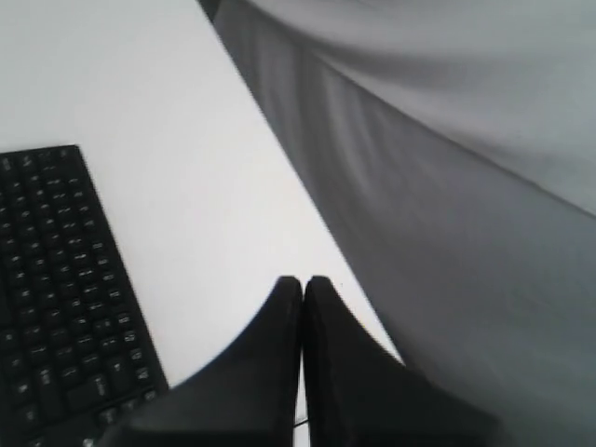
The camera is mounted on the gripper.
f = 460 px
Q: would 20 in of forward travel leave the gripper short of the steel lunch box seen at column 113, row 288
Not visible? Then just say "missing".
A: missing
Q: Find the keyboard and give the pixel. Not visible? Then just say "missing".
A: column 60, row 298
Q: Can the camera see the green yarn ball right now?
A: no
